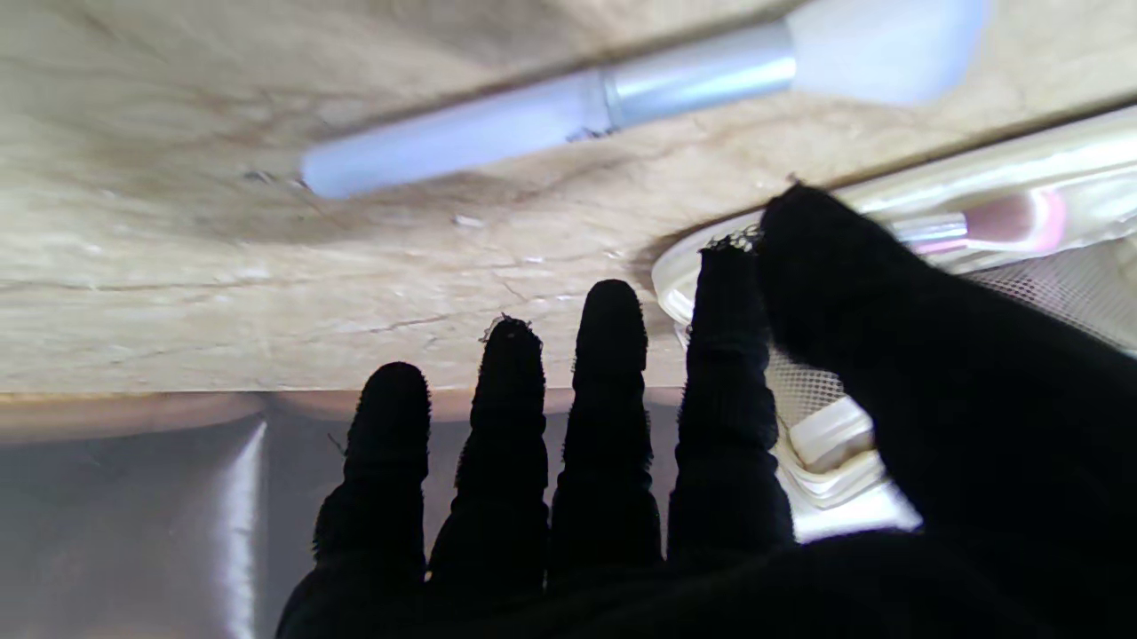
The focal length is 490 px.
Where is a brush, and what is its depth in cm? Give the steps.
Pixel: (862, 50)
Endpoints: (346, 137), (978, 33)
Size in pixels = sqrt((978 - 346)^2 + (137 - 33)^2) = 640 px
Physical size ≈ 16.3 cm
Depth = focal length * physical size / size in pixels = 490 * 16.3 / 640 = 12.5 cm
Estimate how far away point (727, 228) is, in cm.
19.9
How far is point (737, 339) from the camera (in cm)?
11.9
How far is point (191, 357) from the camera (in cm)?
30.9
